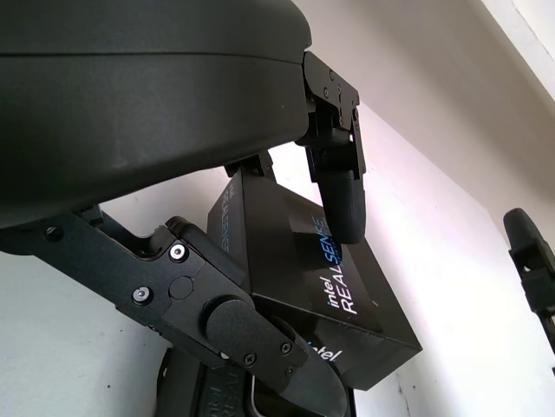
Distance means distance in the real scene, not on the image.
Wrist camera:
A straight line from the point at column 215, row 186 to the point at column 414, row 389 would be twenty-four centimetres long.
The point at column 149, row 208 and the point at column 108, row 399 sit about eleven centimetres from each other.
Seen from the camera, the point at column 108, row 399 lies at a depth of fourteen centimetres.
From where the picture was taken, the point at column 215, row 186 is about twenty-six centimetres away.
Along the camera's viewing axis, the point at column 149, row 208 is twenty-one centimetres out.
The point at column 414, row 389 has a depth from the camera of twenty-nine centimetres.
